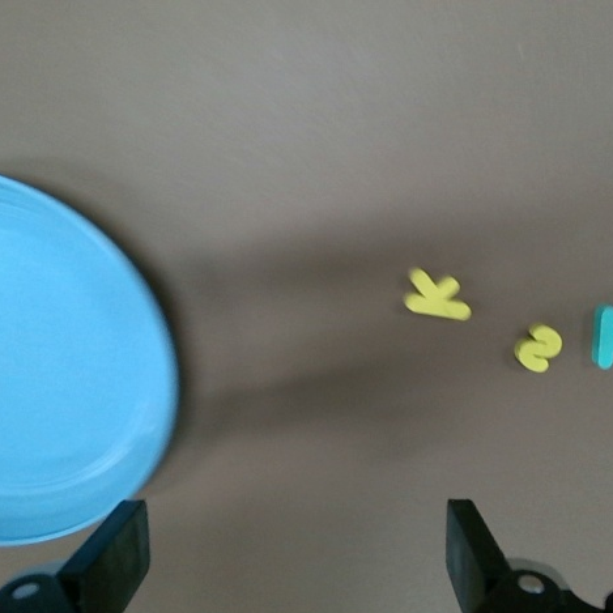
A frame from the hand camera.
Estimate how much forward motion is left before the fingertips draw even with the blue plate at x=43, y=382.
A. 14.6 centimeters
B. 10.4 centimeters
B
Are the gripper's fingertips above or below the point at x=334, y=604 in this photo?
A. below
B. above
B
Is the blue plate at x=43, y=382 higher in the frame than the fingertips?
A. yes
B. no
A
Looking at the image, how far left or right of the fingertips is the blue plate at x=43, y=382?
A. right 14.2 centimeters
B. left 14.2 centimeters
B
